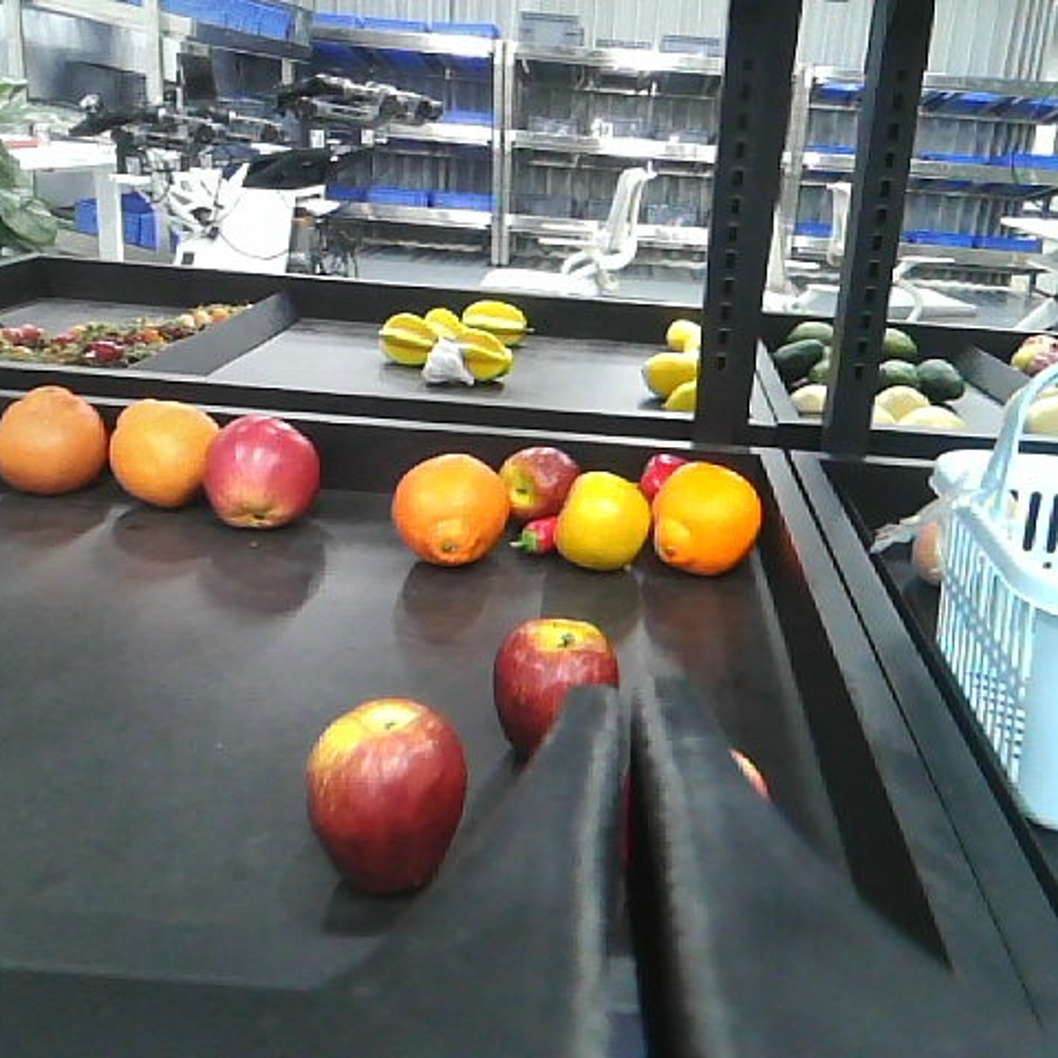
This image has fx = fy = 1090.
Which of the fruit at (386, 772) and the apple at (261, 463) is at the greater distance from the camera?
the apple
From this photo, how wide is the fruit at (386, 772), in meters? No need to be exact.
0.07 m
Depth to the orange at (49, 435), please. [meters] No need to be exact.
0.97 m
